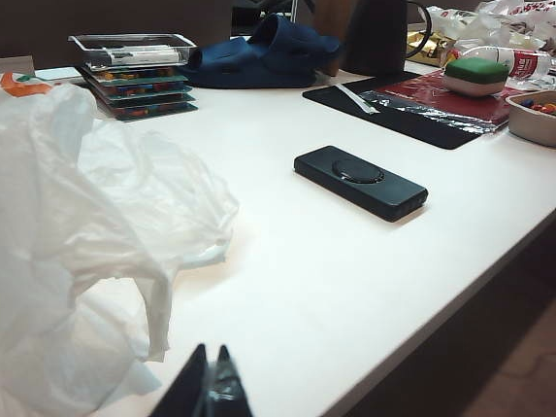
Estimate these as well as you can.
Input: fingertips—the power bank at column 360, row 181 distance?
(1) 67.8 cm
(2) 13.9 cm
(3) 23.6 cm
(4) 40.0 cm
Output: (4)
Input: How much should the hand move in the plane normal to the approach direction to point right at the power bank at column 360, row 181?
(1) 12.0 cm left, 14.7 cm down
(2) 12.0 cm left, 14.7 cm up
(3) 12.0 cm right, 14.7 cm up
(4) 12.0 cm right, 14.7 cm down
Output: (4)
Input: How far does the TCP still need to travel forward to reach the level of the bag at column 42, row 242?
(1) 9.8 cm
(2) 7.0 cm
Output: (1)
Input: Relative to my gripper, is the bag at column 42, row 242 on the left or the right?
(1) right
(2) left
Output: (2)
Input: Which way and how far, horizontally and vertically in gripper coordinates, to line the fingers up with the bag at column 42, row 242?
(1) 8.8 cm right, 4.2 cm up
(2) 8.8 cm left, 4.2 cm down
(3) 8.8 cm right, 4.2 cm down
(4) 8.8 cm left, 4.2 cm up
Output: (2)
